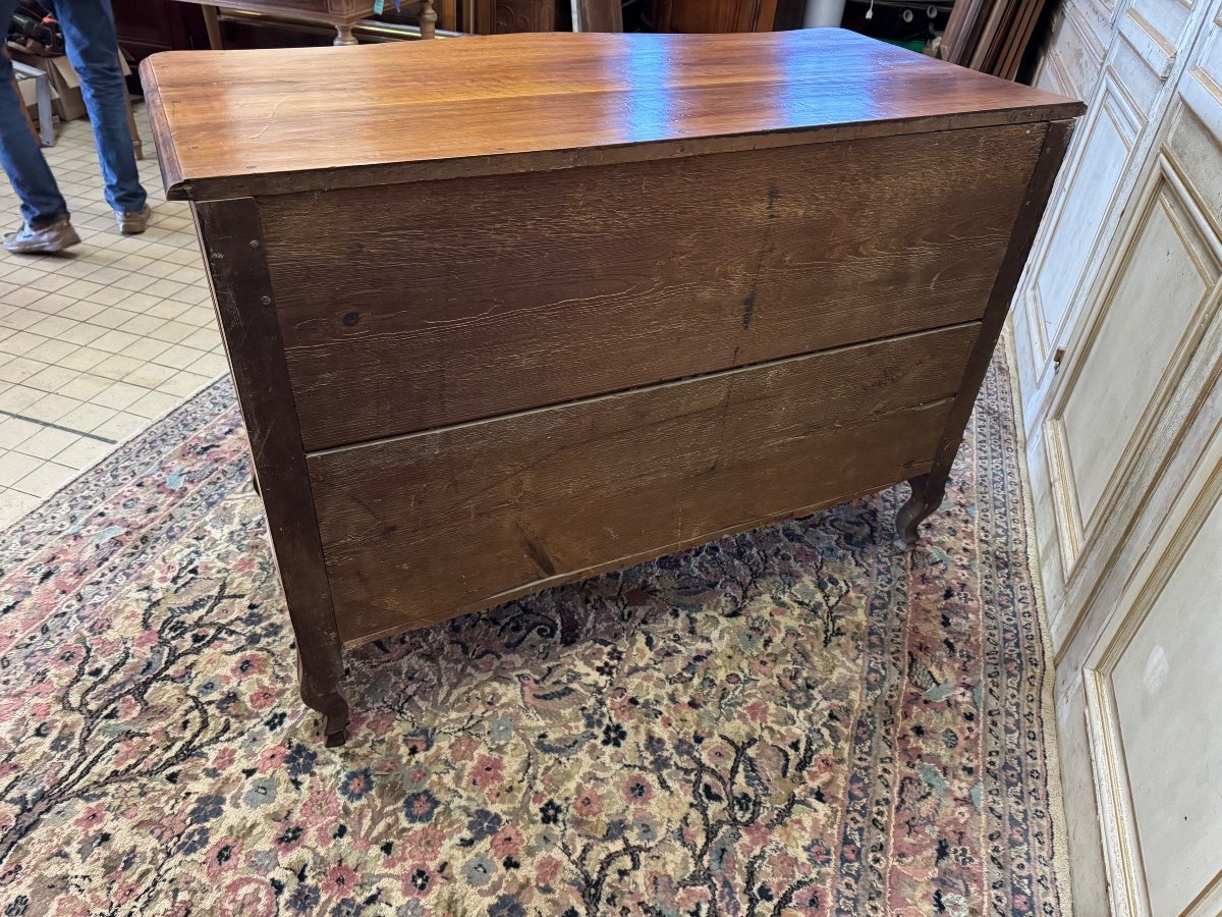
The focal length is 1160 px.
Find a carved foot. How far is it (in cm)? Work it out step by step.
Location: (325, 703)
Edges: (299, 656), (343, 742)
Size in the image = √((343 - 299)² + (742 - 656)²) = 97 px
Actual size ≈ 14.1 cm
Distance from the camera = focal length × actual size / size in the image = 1160 × 14.1 / 97 = 168.6 cm
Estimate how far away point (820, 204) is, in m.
1.624
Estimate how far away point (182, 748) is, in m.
1.732
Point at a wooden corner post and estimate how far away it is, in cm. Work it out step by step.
Location: (276, 442)
Edges: (221, 201), (338, 744)
Size in the image = √((338 - 221)² + (744 - 201)²) = 555 px
Actual size ≈ 68.2 cm
Distance from the camera = focal length × actual size / size in the image = 1160 × 68.2 / 555 = 142.5 cm
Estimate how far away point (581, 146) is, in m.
1.409
